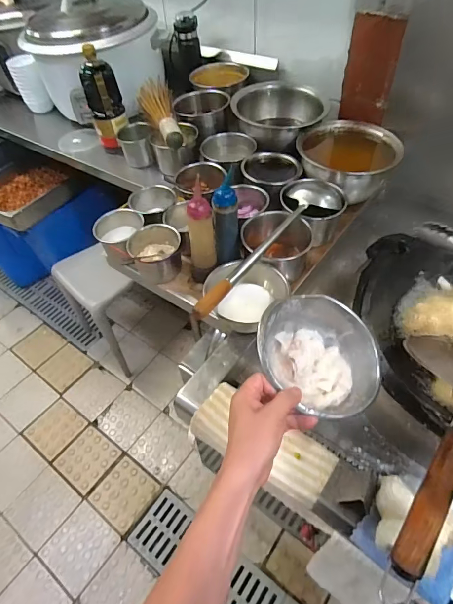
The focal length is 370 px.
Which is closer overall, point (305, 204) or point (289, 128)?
point (305, 204)

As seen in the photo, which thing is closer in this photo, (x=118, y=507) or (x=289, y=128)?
(x=289, y=128)

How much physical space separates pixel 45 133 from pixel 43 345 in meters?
0.984

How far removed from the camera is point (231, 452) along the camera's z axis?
1.222 ft

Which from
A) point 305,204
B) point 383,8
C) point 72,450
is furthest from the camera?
point 72,450

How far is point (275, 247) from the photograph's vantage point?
0.902 meters

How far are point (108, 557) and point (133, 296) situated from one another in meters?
1.152

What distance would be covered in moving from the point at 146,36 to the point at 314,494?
1432mm

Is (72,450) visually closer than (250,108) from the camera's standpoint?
No

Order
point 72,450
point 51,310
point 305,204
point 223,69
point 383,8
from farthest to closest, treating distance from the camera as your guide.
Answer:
point 51,310 > point 72,450 > point 223,69 > point 383,8 > point 305,204

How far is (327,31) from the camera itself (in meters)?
1.121

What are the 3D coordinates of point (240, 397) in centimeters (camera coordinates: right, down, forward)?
(1.6, 10.7, 41.2)

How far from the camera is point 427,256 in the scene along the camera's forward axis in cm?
77.1

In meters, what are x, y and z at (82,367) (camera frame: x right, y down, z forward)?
(-0.677, 0.308, 1.746)

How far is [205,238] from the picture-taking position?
79.3cm

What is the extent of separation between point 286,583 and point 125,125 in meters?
1.501

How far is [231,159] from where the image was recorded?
1107 millimetres

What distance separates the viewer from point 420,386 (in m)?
0.627

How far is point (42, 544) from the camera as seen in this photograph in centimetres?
127.8

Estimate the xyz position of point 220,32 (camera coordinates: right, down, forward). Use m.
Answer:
(-0.021, -0.989, 1.362)

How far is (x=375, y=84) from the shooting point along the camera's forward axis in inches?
44.09

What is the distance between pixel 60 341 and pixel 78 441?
54.5 cm

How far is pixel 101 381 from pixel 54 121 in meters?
1.118
